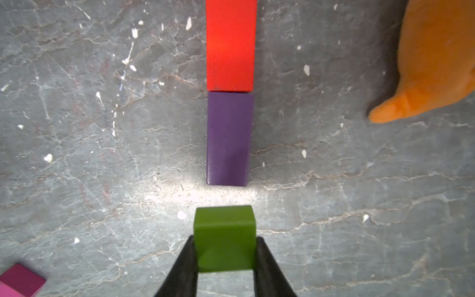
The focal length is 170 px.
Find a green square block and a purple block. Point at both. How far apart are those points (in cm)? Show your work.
Green square block: at (225, 231), depth ≈ 8.1 cm
Purple block: at (228, 139), depth ≈ 11.2 cm
Gap in the image plane ≈ 4.3 cm
Depth gap = 11.2 - 8.1 = 3.1 cm
Total distance = √(gap in the image plane² + depth gap²) = √(4.3² + 3.1²) = 5.3 cm
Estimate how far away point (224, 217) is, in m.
0.084
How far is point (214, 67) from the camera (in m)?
0.102
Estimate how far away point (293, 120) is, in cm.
12.5
